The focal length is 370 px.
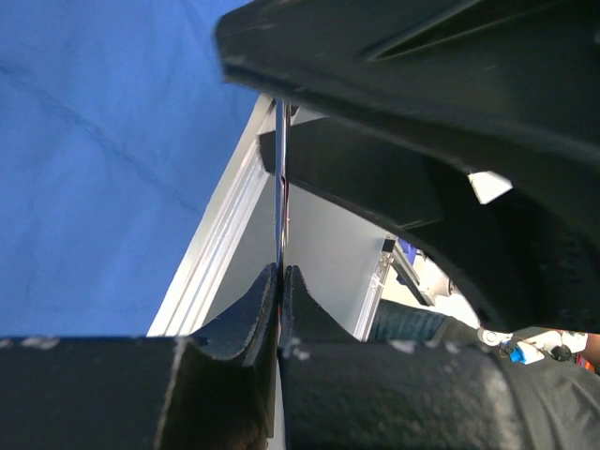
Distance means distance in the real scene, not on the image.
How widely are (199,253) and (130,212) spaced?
9.6cm

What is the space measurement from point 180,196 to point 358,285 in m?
0.477

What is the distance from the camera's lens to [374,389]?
0.030 meters

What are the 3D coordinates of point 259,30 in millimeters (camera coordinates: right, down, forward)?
(-9, -45, 84)

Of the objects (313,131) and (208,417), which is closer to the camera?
(208,417)

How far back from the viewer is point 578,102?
0.234 feet

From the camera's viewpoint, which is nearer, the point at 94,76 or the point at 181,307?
the point at 94,76

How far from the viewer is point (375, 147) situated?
14.2 centimetres

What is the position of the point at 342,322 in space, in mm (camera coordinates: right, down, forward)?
(86, 178, 709)

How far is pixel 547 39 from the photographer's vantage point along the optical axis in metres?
0.075

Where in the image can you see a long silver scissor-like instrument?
[279, 178]

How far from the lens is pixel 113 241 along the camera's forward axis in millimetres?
317

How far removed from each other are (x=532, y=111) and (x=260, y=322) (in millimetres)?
73

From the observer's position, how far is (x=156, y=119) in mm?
334

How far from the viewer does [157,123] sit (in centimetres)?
33.5

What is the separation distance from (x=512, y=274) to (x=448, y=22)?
0.308 ft

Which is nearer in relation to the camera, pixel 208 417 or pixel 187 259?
pixel 208 417

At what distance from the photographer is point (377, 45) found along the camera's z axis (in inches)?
3.11
